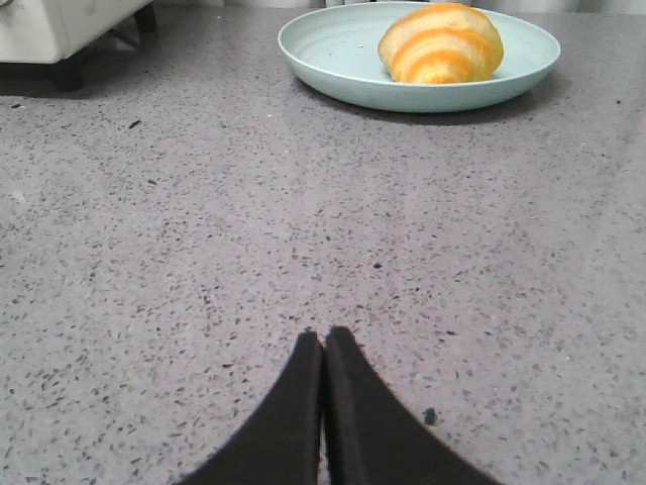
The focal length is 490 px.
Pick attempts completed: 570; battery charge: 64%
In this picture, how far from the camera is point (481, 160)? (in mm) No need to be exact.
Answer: 273 mm.
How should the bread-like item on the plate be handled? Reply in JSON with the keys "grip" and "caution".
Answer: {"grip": "light hold around the sides", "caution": "avoid squeezing hard, as it may be soft and could get crushed"}
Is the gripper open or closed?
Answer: Closed
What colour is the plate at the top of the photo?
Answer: Pale teal
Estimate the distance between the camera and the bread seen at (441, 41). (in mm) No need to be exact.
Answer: 312 mm.
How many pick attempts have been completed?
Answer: 570 pick attempts
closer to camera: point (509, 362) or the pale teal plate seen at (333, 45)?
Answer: Point (509, 362).
